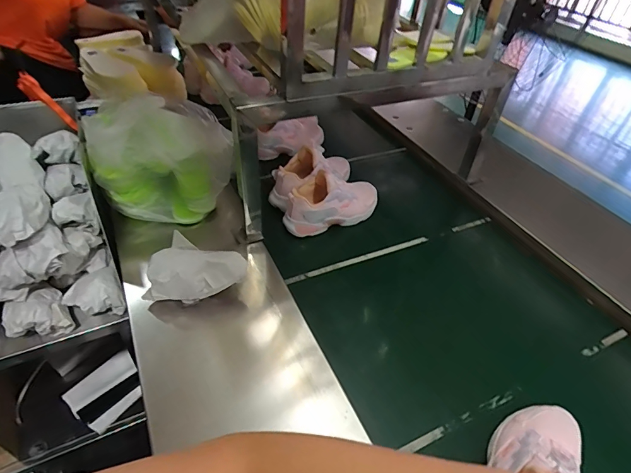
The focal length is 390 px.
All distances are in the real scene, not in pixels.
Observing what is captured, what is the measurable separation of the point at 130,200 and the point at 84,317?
0.745 ft

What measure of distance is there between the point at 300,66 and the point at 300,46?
0.026 metres

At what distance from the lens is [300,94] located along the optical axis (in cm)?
57.8

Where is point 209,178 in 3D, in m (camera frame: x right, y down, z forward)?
(-0.204, -0.112, 0.754)

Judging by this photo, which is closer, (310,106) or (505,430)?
(505,430)

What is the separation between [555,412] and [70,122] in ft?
3.171

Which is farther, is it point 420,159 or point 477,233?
point 420,159

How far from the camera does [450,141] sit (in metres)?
1.395

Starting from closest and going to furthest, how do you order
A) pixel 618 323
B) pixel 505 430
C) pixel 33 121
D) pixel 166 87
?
pixel 505 430
pixel 618 323
pixel 33 121
pixel 166 87

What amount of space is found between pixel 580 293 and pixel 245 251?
2.040ft

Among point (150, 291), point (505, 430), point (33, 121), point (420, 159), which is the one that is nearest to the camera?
point (505, 430)

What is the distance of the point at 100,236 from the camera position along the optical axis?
657 mm

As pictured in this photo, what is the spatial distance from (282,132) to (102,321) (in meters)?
0.577

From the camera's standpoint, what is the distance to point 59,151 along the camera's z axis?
2.292ft

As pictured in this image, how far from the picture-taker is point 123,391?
891 mm

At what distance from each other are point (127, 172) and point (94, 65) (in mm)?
641

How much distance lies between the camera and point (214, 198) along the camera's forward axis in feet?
2.513

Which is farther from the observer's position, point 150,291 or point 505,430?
point 150,291

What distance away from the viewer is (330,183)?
742 millimetres

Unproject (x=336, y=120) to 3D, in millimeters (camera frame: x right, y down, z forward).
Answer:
(56, -308, 1043)

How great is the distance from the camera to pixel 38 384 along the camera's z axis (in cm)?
87.0

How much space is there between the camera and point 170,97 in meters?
0.948

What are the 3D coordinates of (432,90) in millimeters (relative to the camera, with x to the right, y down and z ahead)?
(209, -260, 699)
